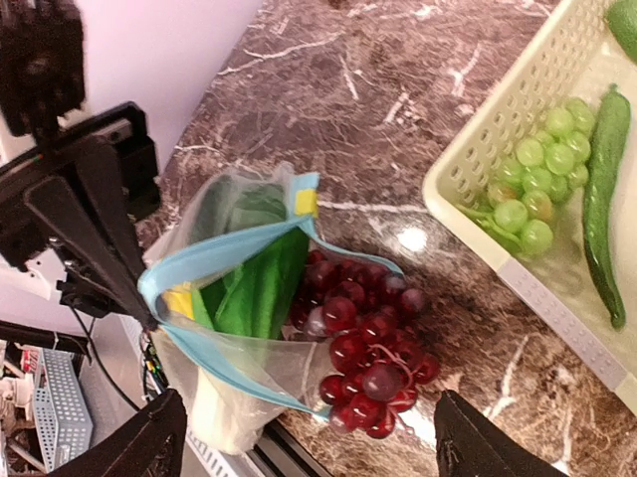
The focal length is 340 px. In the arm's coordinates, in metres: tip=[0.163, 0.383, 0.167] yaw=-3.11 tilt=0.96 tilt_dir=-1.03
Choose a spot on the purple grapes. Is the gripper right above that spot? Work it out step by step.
Purple grapes: pixel (363, 343)
Going straight down, the gripper lands at: (410, 386)
Gap right in the image ~ -0.026 m
Gap up in the image ~ 0.026 m
Image right, in the arm's axes = (cos(yaw), sin(yaw)) = (cos(-3.11), sin(-3.11)) = (-1.000, -0.032)
Image up, in the arm's axes = (-sin(yaw), cos(yaw)) = (0.032, -1.000)
Move = gap right * image right + gap up * image up = -0.026 * (-1.000, -0.032) + 0.026 * (0.032, -1.000) = (0.027, -0.025) m
New position = tip + move = (0.163, 0.383) + (0.027, -0.025) = (0.190, 0.358) m
Length of the move = sqrt(0.027**2 + (-0.025)**2) = 0.037 m
Lined up (within 0.02 m)? 0.037 >= 0.02, so no
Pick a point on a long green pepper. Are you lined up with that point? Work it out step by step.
Long green pepper: pixel (602, 199)
Going straight down, the gripper lands at: (410, 386)
Gap right in the image ~ 0.130 m
Gap up in the image ~ 0.094 m
Image right, in the arm's axes = (cos(yaw), sin(yaw)) = (cos(-3.11), sin(-3.11)) = (-1.000, -0.032)
Image up, in the arm's axes = (-sin(yaw), cos(yaw)) = (0.032, -1.000)
Move = gap right * image right + gap up * image up = 0.130 * (-1.000, -0.032) + 0.094 * (0.032, -1.000) = (-0.127, -0.098) m
New position = tip + move = (0.163, 0.383) + (-0.127, -0.098) = (0.036, 0.285) m
Length of the move = sqrt((-0.127)**2 + (-0.098)**2) = 0.160 m
Lined up (within 0.02 m)? 0.160 >= 0.02, so no
